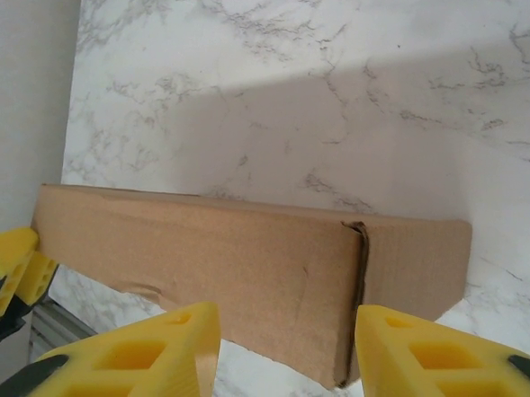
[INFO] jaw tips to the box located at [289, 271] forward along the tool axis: 3.0 cm
